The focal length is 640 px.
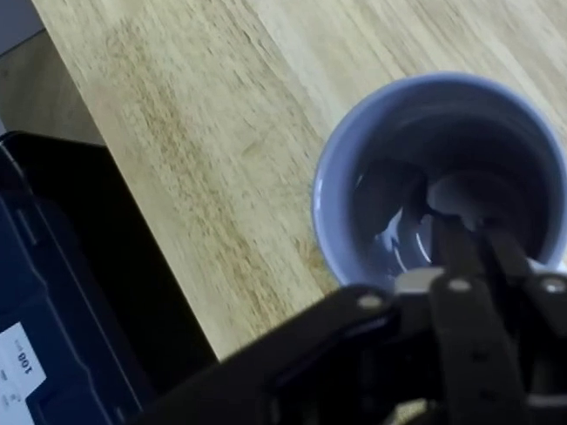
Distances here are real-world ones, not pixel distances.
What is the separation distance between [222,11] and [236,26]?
1.4 cm

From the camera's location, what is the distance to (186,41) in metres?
0.39

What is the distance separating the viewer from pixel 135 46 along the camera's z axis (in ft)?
1.33

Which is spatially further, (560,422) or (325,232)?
(325,232)

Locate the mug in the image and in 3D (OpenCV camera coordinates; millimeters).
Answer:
[333,165], at (17, -16, 216)

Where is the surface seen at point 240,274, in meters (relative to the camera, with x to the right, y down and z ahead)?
(-0.023, 0.035, 0.363)

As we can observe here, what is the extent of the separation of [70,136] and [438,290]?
1.26 m

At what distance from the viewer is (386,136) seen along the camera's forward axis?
235mm

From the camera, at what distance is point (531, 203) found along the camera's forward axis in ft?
0.90

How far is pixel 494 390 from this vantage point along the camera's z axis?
0.289 feet

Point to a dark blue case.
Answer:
[49, 305]

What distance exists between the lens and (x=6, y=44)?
1.36 m

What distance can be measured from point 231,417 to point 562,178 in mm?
134

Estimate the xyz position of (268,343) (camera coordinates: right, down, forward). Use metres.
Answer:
(-0.002, 0.022, 0.110)

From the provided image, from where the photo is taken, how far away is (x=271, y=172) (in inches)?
14.27

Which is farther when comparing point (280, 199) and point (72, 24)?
point (72, 24)

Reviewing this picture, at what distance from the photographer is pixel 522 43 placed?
1.037 ft

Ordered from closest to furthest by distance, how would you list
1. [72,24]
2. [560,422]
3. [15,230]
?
[560,422] → [72,24] → [15,230]

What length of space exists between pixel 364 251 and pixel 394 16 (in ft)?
0.54
